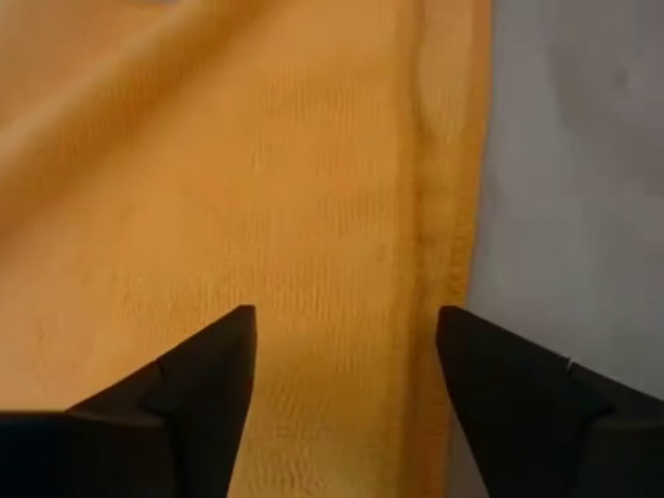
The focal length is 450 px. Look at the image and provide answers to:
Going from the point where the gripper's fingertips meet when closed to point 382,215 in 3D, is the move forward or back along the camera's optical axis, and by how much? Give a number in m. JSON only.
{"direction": "forward", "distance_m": 0.025}

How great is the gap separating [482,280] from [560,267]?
2.0 cm

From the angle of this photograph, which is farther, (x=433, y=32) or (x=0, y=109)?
(x=0, y=109)

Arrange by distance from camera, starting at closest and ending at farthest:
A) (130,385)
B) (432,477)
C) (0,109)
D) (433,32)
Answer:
(130,385), (432,477), (433,32), (0,109)

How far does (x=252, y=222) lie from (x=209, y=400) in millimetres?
81

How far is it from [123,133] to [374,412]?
0.132 metres

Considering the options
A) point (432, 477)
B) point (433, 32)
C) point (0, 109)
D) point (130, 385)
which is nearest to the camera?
point (130, 385)

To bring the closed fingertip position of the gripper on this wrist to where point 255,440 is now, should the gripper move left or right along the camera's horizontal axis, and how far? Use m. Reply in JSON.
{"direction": "left", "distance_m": 0.028}

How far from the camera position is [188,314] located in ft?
0.463

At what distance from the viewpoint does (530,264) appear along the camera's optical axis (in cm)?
12.3

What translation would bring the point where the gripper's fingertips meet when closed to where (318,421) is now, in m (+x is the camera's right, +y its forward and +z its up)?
(-0.010, 0.014, -0.028)

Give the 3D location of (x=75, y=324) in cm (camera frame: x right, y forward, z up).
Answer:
(-8.9, 15.0, -2.6)

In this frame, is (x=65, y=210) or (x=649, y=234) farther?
(x=65, y=210)

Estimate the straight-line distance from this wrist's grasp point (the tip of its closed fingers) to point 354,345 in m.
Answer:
0.018

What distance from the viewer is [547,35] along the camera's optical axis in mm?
138

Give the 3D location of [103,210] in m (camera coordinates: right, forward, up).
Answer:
(-0.084, 0.159, 0.014)

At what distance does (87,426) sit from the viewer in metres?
0.039

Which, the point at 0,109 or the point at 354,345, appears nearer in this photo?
the point at 354,345

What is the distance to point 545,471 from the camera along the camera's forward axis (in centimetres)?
6.8

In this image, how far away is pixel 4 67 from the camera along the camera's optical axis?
179 millimetres

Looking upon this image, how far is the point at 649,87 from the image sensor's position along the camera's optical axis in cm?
12.6

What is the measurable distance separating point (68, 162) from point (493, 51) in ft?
0.502

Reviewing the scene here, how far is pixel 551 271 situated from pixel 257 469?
9.7 cm

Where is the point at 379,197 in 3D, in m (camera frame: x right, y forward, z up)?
(0.014, 0.136, 0.016)

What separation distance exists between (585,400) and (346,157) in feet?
0.324

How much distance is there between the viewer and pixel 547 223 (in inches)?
4.90

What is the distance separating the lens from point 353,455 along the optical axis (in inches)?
4.69
